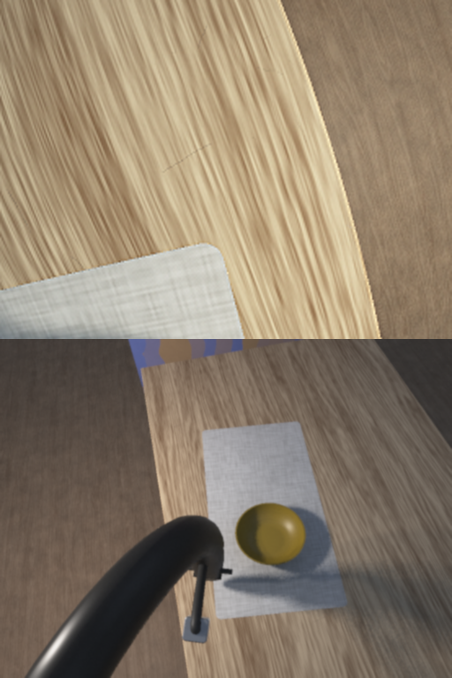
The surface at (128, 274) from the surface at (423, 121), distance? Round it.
83 cm.

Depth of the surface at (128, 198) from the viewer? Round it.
18 cm.

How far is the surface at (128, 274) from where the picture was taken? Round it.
18 cm.

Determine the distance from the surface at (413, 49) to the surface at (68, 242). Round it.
86 cm.

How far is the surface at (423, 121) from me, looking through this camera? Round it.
82 cm.

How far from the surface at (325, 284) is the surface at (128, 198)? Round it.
11 cm.

